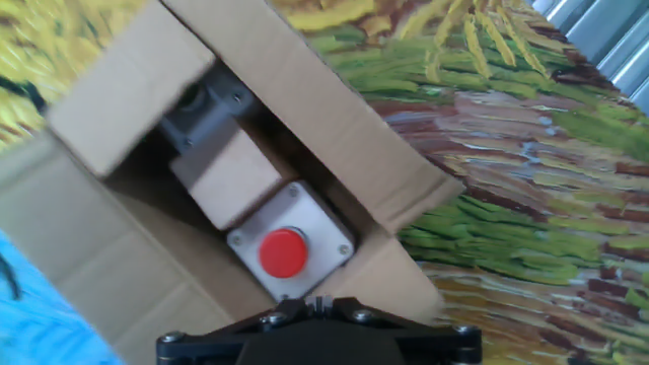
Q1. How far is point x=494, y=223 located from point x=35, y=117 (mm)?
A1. That's roughly 427 mm.

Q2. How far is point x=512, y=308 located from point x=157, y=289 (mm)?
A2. That's roughly 302 mm.

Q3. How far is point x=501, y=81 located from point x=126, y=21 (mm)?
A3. That's roughly 339 mm.

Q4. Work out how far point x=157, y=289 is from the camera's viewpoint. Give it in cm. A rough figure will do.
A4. Point x=157, y=289 sits about 27 cm away.

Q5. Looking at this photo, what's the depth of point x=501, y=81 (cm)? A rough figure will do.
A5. The depth is 40 cm.

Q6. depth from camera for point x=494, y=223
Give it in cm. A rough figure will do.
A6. Point x=494, y=223 sits about 41 cm away.

